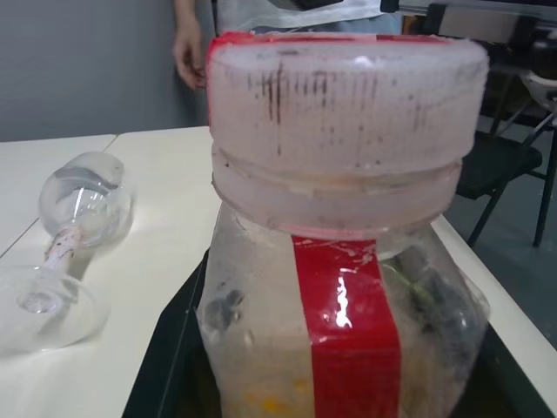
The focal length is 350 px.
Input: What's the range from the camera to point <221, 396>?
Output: 6.3 cm.
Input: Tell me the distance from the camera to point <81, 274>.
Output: 27.6 cm.
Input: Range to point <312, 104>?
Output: 5.8 cm.
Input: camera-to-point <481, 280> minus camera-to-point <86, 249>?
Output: -4.1 cm.
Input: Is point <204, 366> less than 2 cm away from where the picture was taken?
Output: No.
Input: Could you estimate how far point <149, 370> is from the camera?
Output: 5.8 cm.
